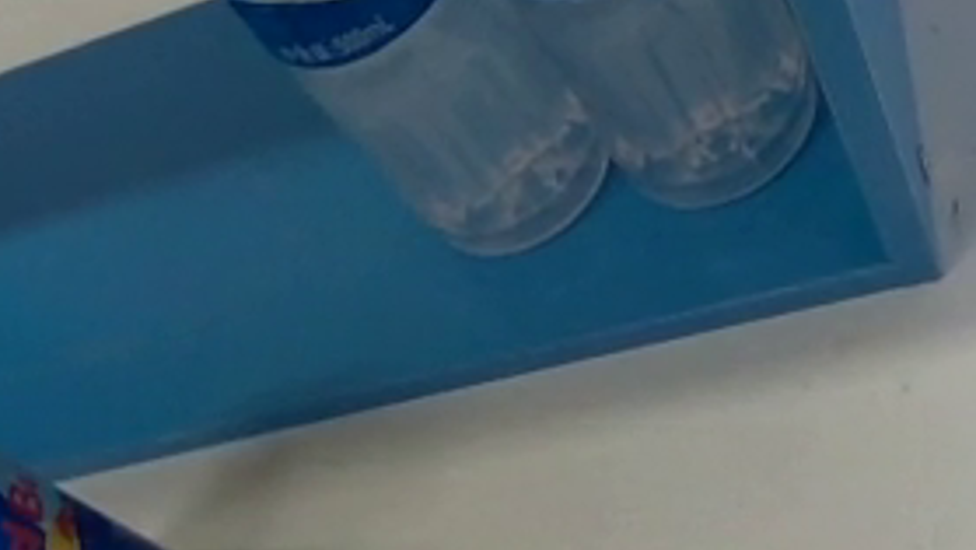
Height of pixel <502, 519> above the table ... 0.0 cm
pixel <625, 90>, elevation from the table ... 6.7 cm
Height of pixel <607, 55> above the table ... 8.1 cm
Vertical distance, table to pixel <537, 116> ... 5.3 cm
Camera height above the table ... 33.3 cm
